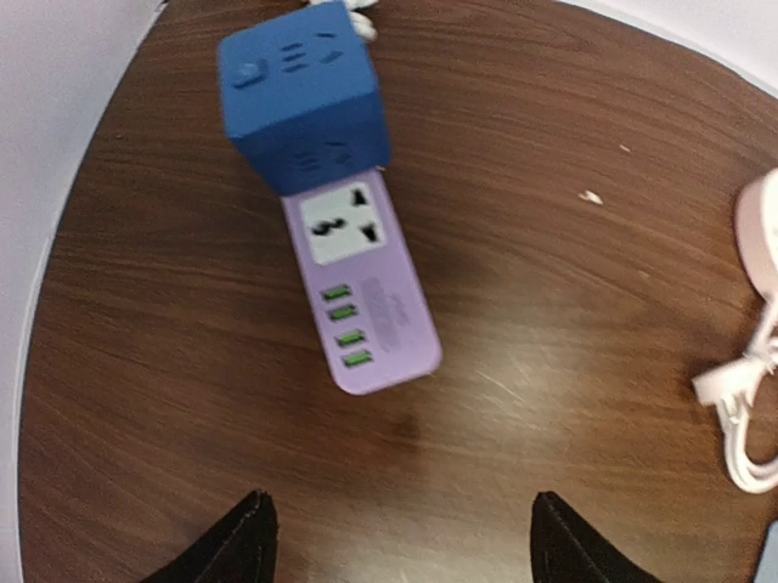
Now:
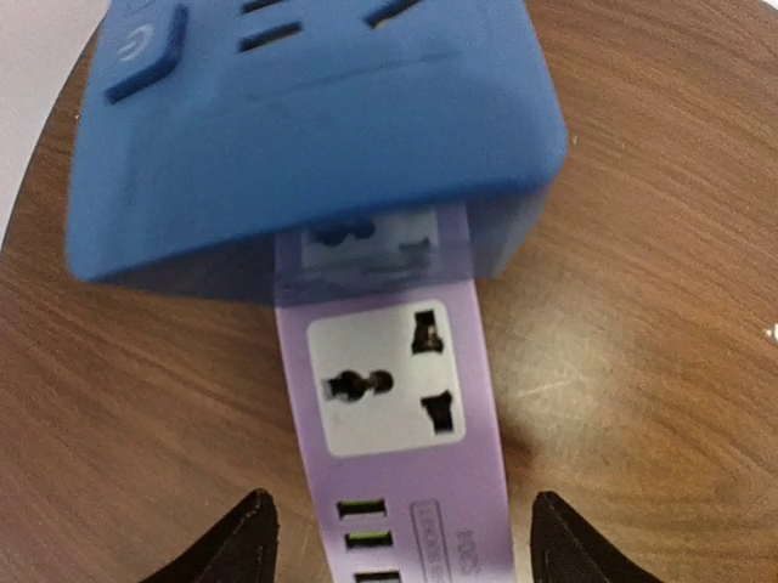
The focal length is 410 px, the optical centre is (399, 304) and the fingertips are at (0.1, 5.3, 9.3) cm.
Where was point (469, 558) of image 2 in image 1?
[400, 313]
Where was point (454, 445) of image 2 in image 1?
[380, 247]
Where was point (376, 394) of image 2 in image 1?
[336, 229]
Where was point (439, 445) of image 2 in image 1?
[372, 249]
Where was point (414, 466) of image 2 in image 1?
[361, 262]
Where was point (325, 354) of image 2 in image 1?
[309, 215]
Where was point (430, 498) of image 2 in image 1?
[373, 277]
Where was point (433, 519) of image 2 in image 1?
[376, 290]
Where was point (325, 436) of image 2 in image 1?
[313, 255]
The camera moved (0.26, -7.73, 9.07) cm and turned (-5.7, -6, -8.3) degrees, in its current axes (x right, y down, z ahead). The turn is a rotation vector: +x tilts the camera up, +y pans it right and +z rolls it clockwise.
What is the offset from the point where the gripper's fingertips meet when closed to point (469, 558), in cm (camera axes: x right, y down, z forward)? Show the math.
Match in image 1: (400, 313)
Lens distortion: too large to triangulate
Estimated depth: about 9.0 cm
Right of the camera: about 1.8 cm
Down from the camera: about 6.5 cm
Offset = (right, down, depth) - fingertips = (1.8, 6.5, 9.0) - (0.1, 5.3, 9.3) = (1.7, 1.2, -0.3) cm
Between the fingers? yes
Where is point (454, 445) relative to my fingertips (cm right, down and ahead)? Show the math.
Match in image 1: (380, 247)
Lens distortion: small
Without the rotation = (380, 247) rotated by (5.7, 6, 8.3) degrees = (435, 206)
Disparity in y = 206 - 445 = -239 px
Pixels from centre = 206 - 304 = -98 px
Depth = (focal length * move down - pixels from centre * move ahead) / disparity = (410 * (-7.73) - (-98) * 9.07) / (-239) = (-3169.3 - (-888.86)) / (-239) = -2280.44 / (-239) = 9.5 cm
Right of the camera = (x - centre x) * depth / focal length = (454 - 399) * 9.5 / 410 = 1.3 cm
Down from the camera = (y - centre y) * depth / focal length = (445 - 304) * 9.5 / 410 = 3.3 cm
Offset = (right, down, depth) - fingertips = (1.3, 3.3, 9.5) - (0.1, 5.3, 9.3) = (1.2, -2.0, 0.2) cm
Between the fingers? maybe
